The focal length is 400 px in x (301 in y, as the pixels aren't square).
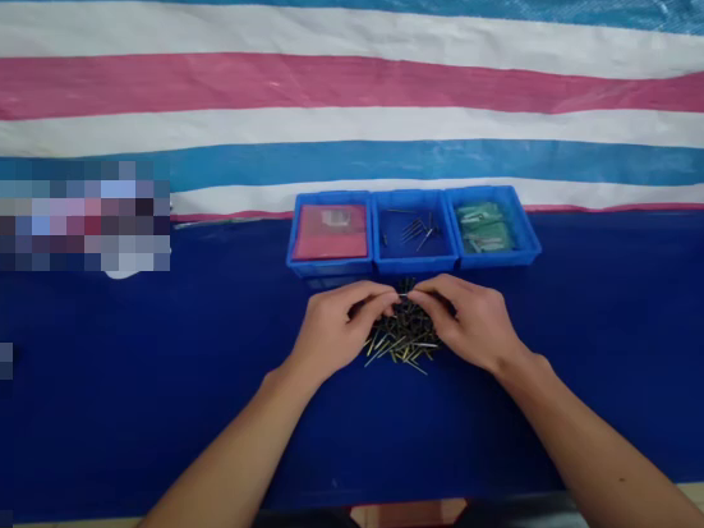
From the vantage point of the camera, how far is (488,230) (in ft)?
1.589

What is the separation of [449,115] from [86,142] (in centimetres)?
39.6

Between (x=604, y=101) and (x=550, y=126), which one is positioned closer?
(x=604, y=101)

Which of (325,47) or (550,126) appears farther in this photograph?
(550,126)

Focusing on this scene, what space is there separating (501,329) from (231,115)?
16.25 inches

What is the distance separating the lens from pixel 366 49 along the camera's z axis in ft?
1.159

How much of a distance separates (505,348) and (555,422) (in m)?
0.082

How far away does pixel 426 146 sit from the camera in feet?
1.551

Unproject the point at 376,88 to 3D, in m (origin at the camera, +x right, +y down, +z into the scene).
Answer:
(0.025, -0.246, 0.397)

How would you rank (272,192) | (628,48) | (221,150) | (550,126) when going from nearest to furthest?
(628,48), (550,126), (221,150), (272,192)

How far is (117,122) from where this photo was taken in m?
0.450

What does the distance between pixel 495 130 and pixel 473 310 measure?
0.936 feet

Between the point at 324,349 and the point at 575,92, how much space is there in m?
0.417

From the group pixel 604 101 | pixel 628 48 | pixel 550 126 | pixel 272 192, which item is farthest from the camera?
pixel 272 192

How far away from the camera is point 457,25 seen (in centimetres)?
30.9

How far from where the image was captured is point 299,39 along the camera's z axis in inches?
14.10

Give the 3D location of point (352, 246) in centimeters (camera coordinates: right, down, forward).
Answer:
(0.3, -2.7, 46.9)

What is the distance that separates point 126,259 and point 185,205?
0.119 metres

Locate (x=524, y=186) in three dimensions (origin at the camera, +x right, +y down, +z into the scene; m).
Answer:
(0.235, -0.138, 0.500)

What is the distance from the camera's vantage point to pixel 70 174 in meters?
0.463

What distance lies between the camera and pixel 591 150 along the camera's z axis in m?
0.436

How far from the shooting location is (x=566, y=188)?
1.599 ft

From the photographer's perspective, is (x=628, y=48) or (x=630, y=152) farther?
(x=630, y=152)
